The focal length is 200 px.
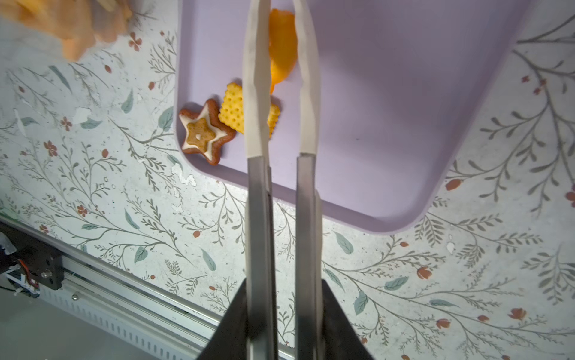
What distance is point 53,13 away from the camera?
119mm

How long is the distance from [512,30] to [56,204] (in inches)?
19.29

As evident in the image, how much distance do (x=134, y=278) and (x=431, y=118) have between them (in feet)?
1.26

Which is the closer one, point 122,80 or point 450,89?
point 450,89

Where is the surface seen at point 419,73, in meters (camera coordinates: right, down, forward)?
(0.094, -0.071, 0.143)

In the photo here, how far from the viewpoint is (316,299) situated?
0.228 ft

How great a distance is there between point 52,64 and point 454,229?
1.369 ft

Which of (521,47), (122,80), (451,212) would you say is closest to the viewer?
(521,47)

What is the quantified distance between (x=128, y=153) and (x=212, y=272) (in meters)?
0.16

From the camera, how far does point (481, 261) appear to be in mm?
174

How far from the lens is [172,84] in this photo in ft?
0.60

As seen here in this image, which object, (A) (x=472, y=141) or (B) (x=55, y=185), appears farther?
(B) (x=55, y=185)

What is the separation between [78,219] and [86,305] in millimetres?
148

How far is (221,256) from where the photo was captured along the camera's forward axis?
23.3 cm

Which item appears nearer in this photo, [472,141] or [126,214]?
[472,141]

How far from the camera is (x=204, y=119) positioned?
0.17 metres

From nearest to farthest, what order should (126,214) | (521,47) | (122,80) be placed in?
(521,47)
(122,80)
(126,214)

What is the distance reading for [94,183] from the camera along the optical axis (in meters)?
0.24

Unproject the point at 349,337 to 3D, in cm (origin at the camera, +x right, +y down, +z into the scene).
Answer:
(1.9, 4.6, 6.4)

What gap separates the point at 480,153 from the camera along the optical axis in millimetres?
151

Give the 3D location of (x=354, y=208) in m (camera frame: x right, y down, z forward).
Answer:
(0.060, 0.024, 0.182)

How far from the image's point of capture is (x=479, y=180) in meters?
0.16

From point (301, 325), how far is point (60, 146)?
334 mm
